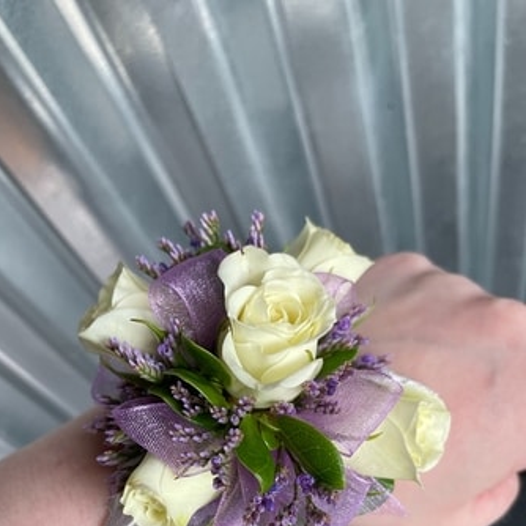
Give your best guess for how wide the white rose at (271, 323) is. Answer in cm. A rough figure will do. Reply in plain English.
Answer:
The width of the white rose at (271, 323) is 3 cm.
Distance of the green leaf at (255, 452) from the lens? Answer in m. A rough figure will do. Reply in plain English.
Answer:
The camera is separated from the green leaf at (255, 452) by 0.34 m.
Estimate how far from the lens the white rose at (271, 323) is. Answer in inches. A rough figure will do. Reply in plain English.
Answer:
The distance from the camera to the white rose at (271, 323) is 13 in.
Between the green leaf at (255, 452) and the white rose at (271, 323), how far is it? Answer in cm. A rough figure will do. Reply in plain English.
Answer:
distance from the white rose at (271, 323) to the green leaf at (255, 452) is roughly 3 cm
